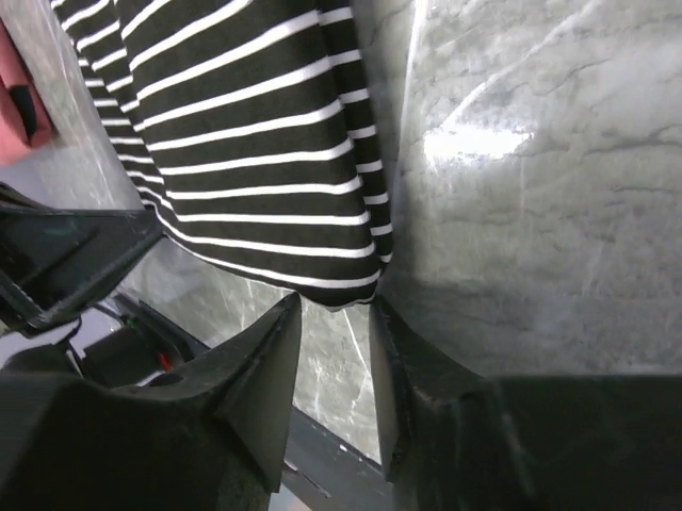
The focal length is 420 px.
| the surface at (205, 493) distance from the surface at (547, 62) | 95 millimeters |
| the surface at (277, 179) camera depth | 125 millimeters |
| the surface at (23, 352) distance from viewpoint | 386 millimeters |
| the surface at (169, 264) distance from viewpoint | 316 millimeters |
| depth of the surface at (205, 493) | 63 millimeters |
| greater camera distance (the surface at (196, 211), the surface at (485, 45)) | the surface at (196, 211) |
